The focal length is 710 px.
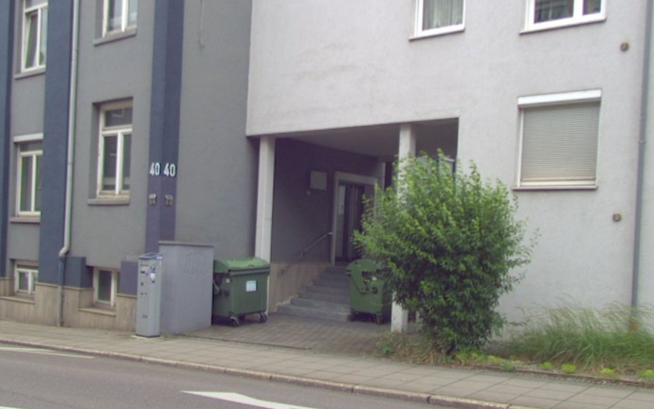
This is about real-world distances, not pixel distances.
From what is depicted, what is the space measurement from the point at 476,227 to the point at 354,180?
10.2 m

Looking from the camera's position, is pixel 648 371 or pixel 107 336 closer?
pixel 648 371

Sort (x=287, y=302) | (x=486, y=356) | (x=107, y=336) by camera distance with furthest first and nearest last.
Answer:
(x=287, y=302) > (x=107, y=336) > (x=486, y=356)

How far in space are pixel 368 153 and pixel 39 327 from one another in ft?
33.4

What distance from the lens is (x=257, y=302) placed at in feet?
50.7

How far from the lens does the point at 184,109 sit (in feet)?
50.8

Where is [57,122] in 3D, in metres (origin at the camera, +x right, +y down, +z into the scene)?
(-6.72, -1.98, 17.20)

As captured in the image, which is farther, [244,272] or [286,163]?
[286,163]

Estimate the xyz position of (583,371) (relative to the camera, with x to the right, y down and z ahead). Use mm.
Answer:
(3496, 2237, 9907)

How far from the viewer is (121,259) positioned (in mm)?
15639

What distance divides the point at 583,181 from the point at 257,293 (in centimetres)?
696

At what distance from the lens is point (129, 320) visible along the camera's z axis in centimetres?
1505

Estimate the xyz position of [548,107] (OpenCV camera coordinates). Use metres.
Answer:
(3.85, -1.64, 12.93)

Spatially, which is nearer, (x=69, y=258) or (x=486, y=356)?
(x=486, y=356)

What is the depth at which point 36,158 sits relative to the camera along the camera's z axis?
18.4 meters

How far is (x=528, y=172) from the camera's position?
13.1 meters

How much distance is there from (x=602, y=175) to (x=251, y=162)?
8.21 metres

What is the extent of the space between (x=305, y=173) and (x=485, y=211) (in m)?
8.89

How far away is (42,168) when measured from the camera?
19888 millimetres

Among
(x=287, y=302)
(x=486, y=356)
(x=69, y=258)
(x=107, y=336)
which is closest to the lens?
(x=486, y=356)

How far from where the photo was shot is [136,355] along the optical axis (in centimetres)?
1194

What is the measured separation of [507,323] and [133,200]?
8553 millimetres

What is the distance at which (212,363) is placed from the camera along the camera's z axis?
11.1 meters
